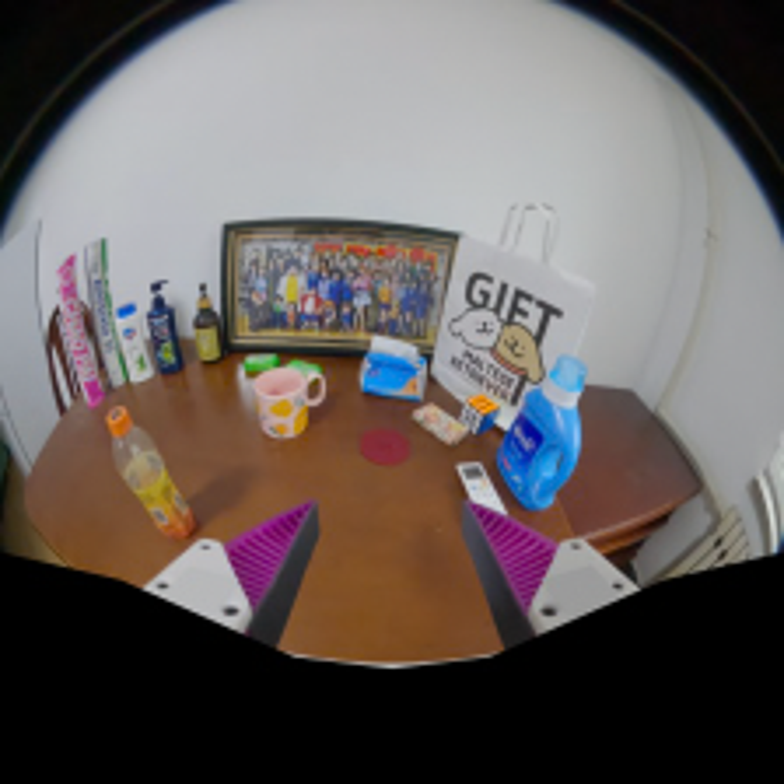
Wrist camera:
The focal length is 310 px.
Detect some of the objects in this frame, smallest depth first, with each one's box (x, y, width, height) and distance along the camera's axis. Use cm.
1. blue detergent bottle: [497, 354, 91, 157]; 42.5 cm
2. pink mug: [252, 368, 74, 70]; 48.2 cm
3. white remote control: [455, 462, 53, 52]; 49.3 cm
4. red round coaster: [360, 430, 50, 36]; 54.7 cm
5. white gift bag: [430, 203, 165, 227]; 55.3 cm
6. dark blue pump bottle: [147, 280, 35, 94]; 56.4 cm
7. puzzle cube: [458, 396, 42, 38]; 58.7 cm
8. brown glass bottle: [192, 284, 32, 80]; 63.1 cm
9. blue tissue pack: [360, 354, 67, 48]; 66.2 cm
10. framed group photo: [220, 220, 238, 134]; 70.3 cm

